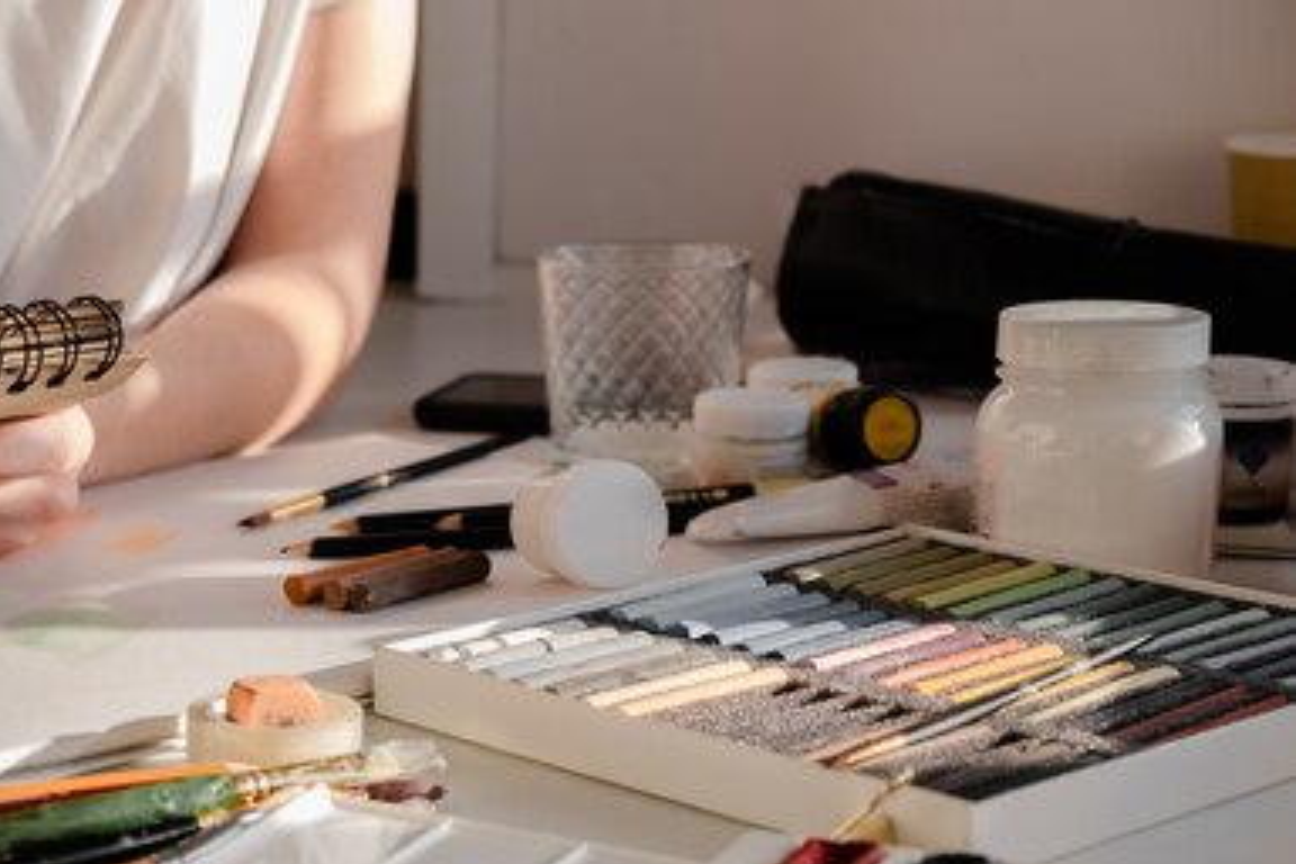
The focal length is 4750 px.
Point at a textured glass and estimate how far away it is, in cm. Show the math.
Pixel: (636, 339)
Edges: (565, 453), (703, 244)
Span in pixels = sqrt((703 - 565)^2 + (453 - 244)^2) = 250 px
Physical span ≈ 9.6 cm
Depth = focal length * physical span / span in pixels = 4750 * 9.6 / 250 = 182.4 cm
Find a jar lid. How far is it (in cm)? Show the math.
Pixel: (1101, 335)
Edges: (997, 335), (1206, 335)
Span in pixels = 1206 - 997 = 209 px
Physical span ≈ 6.6 cm
Depth = focal length * physical span / span in pixels = 4750 * 6.6 / 209 = 150.0 cm
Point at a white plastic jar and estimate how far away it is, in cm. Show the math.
Pixel: (1101, 433)
Edges: (1068, 302), (1132, 565)
Span in pixels = sqrt((1132 - 1068)^2 + (565 - 302)^2) = 271 px
Physical span ≈ 8.7 cm
Depth = focal length * physical span / span in pixels = 4750 * 8.7 / 271 = 152.5 cm
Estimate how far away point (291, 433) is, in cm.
187.0
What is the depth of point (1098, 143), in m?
2.075
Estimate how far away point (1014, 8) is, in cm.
208.1
